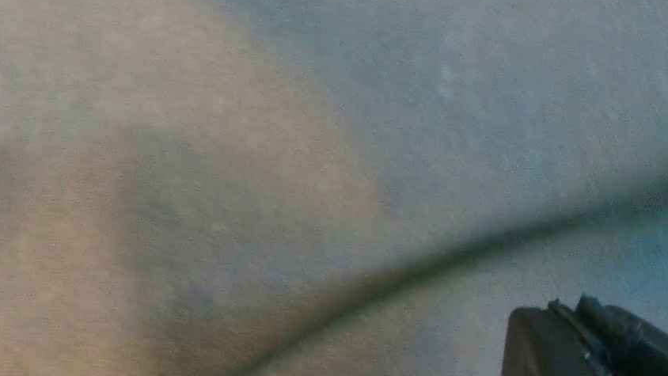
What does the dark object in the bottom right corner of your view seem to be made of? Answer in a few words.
Possibly dark plastic or rubber
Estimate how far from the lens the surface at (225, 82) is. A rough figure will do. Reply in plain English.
Roughly 175 millimeters.
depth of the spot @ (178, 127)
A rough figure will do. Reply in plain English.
It's 174 millimeters away.
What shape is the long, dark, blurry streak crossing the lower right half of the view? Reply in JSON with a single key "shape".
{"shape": "gently curved line"}
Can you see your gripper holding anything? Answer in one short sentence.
No, I can't see anything clearly held in the gripper.
